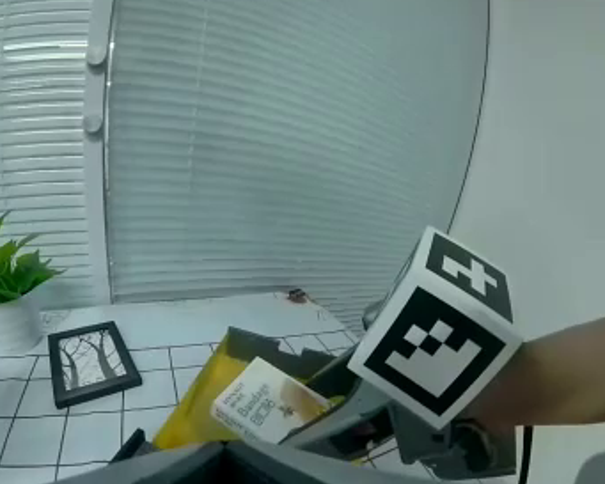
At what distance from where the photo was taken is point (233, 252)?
22.47 inches

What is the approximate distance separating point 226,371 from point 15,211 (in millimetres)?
458

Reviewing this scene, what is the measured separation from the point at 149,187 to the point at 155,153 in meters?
0.061

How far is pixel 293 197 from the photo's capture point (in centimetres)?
61.8

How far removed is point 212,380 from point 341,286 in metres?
0.547

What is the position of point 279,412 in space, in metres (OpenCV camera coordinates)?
(-0.014, 0.158, 0.220)

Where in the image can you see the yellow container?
[192, 406]

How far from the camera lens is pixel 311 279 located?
722 millimetres

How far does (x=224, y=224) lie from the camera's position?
0.542m

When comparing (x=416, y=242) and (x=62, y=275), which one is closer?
(x=62, y=275)

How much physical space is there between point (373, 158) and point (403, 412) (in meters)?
0.669

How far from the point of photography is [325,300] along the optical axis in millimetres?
781

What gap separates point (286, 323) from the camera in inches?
20.24

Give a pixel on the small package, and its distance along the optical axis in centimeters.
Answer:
[267, 401], 22.6 centimeters

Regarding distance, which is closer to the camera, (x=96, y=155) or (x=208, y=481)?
(x=208, y=481)

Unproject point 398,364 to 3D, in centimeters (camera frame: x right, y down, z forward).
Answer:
(5.2, 6.0, 13.1)

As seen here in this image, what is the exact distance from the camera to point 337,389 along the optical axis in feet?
0.840

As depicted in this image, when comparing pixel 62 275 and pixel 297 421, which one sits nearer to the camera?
pixel 297 421

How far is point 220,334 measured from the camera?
0.422m
